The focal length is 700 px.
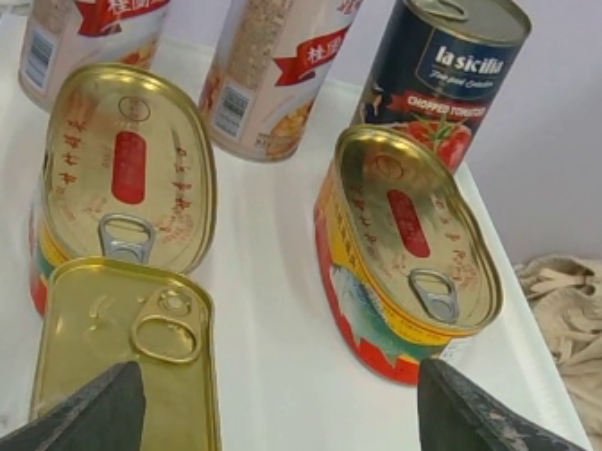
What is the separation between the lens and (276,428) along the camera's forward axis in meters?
0.270

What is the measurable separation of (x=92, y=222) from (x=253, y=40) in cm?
14.5

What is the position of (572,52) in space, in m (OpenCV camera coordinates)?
(0.257, -0.163, 0.681)

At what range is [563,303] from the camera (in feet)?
2.707

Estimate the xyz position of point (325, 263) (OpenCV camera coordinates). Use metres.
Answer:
(0.012, 0.019, 0.345)

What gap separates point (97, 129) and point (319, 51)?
0.402ft

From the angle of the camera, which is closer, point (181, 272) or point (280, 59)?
point (181, 272)

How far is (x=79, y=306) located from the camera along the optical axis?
0.720 feet

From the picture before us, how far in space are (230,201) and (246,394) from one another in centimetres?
12.3

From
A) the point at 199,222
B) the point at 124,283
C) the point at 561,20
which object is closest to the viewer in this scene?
the point at 124,283

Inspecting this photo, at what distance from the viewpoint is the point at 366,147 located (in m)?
0.382

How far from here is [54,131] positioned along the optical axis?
0.289m

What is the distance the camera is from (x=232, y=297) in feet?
1.035

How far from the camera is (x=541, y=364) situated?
1.136 feet

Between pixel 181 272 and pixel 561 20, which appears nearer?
pixel 181 272

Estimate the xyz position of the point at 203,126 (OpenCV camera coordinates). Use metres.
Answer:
(-0.047, -0.047, 0.337)

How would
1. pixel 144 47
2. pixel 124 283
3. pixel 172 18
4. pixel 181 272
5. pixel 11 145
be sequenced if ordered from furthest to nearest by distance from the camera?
pixel 172 18 → pixel 144 47 → pixel 11 145 → pixel 181 272 → pixel 124 283

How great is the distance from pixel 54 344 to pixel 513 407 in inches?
8.37

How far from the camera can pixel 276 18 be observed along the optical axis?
0.350 meters

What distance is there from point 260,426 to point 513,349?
0.149 metres

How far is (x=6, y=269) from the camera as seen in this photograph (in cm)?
27.8

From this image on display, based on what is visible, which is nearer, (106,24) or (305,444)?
(305,444)

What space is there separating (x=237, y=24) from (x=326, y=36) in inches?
1.83
